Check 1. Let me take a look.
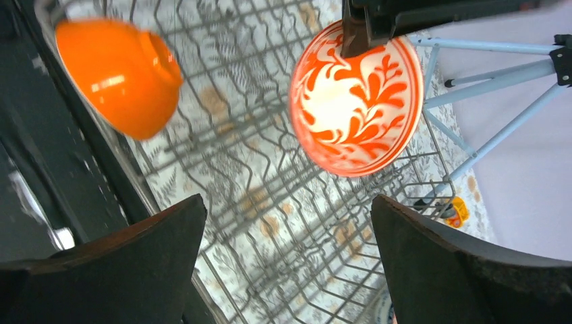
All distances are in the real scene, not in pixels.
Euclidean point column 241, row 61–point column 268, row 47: 0.056 m
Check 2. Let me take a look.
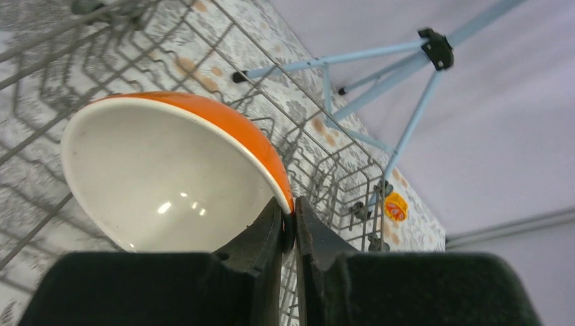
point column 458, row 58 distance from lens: 0.617 m
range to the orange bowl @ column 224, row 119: 0.116 m
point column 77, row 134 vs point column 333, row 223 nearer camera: Point column 77, row 134
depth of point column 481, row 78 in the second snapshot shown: 0.620 m
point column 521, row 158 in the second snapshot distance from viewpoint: 0.677 m
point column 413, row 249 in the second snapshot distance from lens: 0.685 m
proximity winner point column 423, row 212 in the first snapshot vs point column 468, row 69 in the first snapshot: Point column 423, row 212 in the first snapshot
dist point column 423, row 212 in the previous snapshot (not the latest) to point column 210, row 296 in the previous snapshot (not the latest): 0.412 m
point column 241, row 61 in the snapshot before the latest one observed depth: 0.412 m
